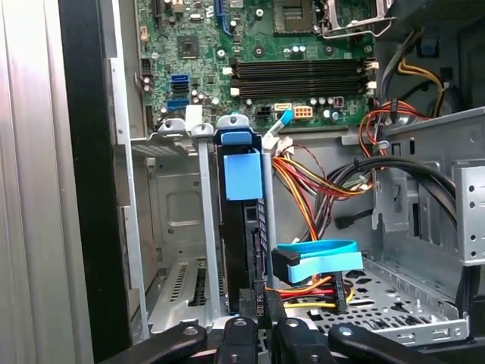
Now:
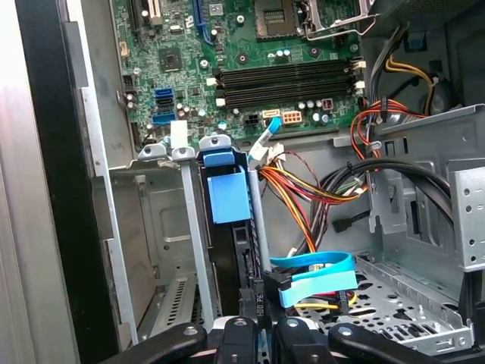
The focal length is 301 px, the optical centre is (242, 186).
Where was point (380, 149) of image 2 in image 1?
[386, 149]
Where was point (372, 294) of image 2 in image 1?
[371, 288]
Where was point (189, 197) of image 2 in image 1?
[204, 173]
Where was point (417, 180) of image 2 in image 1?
[422, 178]
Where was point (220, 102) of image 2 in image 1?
[235, 92]
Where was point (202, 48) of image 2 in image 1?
[220, 38]
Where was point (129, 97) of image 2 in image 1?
[146, 80]
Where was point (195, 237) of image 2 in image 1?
[207, 213]
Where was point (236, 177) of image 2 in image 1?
[251, 157]
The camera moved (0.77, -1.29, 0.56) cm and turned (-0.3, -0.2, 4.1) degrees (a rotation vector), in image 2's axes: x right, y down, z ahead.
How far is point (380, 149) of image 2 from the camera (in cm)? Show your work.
In image 1: (386, 149)
Lens distortion: small
Without the rotation = (386, 149) rotated by (0.3, 0.2, -4.1) degrees = (384, 137)
Shift in y = 137 - 149 = -12 px
Pixels from centre = 137 - 186 = -49 px
Depth = (focal length * move down - pixels from centre * move ahead) / shift = (301 * (-1.29) - (-49) * 0.56) / (-12) = (-388.29 - (-27.44)) / (-12) = -360.85 / (-12) = 30.1 cm
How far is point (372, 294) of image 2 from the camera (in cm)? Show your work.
In image 1: (371, 288)
Lens distortion: small
Without the rotation = (371, 288) rotated by (0.3, 0.2, -4.1) degrees = (379, 277)
Shift in y = 277 - 294 = -17 px
Pixels from centre = 277 - 186 = 91 px
Depth = (focal length * move down - pixels from centre * move ahead) / shift = (301 * (-1.29) - 91 * 0.56) / (-17) = (-388.29 - 50.96) / (-17) = -439.25 / (-17) = 25.8 cm
